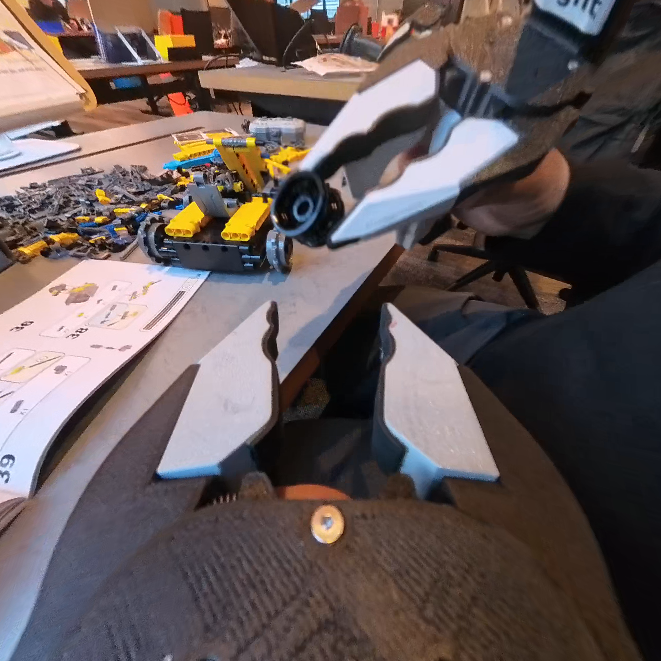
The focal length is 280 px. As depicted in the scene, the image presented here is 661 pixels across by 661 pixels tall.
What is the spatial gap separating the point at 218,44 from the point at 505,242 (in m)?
5.42

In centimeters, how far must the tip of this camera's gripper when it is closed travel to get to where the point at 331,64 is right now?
77.0

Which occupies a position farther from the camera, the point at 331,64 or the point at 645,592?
the point at 331,64

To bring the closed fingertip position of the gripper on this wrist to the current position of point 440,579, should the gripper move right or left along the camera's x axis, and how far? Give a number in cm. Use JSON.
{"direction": "right", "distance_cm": 1.7}

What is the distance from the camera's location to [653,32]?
2.180ft

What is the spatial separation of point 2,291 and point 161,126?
2.078 ft

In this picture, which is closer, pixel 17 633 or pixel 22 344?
pixel 17 633

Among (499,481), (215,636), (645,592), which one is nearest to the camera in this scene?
(215,636)

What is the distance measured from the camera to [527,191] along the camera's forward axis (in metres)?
0.18

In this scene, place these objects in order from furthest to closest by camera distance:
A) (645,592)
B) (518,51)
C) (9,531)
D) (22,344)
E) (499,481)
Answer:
(22,344) > (518,51) > (9,531) > (645,592) > (499,481)

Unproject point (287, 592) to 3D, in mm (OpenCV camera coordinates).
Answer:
(-7, 40, 42)

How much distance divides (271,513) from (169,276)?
24.6 cm

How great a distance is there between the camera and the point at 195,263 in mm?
239

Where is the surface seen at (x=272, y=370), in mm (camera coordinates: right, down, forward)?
(-19, 13, 90)

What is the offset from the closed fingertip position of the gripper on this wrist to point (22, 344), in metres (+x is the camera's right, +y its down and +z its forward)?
(-0.200, 0.024, 0.028)

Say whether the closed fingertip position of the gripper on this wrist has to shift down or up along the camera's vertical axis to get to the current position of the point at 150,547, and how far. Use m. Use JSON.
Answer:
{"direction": "down", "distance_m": 0.052}

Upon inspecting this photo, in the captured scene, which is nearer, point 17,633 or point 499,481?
point 499,481

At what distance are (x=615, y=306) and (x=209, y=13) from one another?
4.92 metres

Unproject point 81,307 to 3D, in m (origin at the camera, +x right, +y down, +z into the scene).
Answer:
(-0.192, -0.017, 0.214)

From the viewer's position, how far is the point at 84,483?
13.1 cm

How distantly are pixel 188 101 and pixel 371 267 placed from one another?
12.969ft

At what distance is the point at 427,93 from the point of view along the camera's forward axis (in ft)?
0.47

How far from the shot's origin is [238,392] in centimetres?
8.1

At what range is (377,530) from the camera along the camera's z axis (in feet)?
0.16

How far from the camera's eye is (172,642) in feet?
0.12

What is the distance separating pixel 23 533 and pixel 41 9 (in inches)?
252.63

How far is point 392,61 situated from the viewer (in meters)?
0.15
